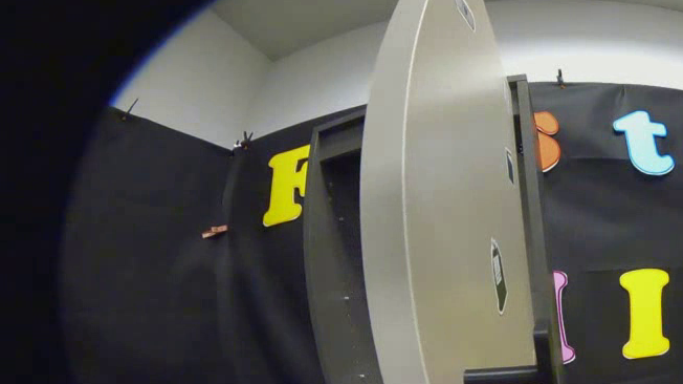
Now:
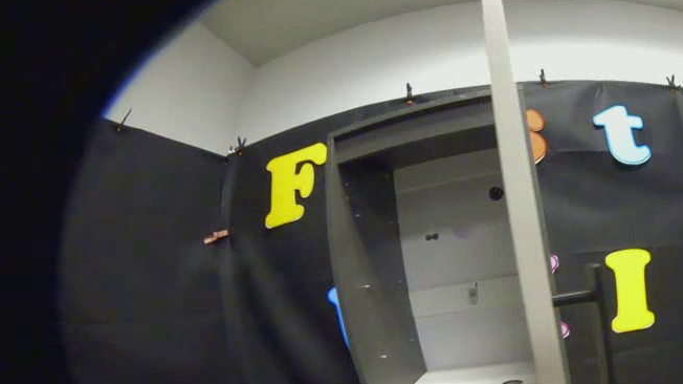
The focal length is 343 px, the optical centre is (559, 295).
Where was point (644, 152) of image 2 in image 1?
[667, 162]
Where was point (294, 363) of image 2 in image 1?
[283, 368]
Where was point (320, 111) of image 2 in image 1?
[329, 107]
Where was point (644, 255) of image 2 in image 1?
[662, 275]
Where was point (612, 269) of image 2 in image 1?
[626, 289]
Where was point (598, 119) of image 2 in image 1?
[618, 124]
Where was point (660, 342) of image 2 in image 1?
[674, 371]
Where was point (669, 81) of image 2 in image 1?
out of view
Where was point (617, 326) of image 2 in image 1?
[629, 352]
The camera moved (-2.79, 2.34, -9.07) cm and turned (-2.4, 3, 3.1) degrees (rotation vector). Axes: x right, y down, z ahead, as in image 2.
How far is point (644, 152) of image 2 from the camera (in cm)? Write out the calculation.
Match in image 1: (667, 162)
Lens distortion: too large to triangulate
Estimated depth ≈ 102.3 cm
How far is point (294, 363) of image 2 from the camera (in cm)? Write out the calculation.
Match in image 1: (283, 368)
Lens distortion: too large to triangulate
Estimated depth ≈ 82.8 cm
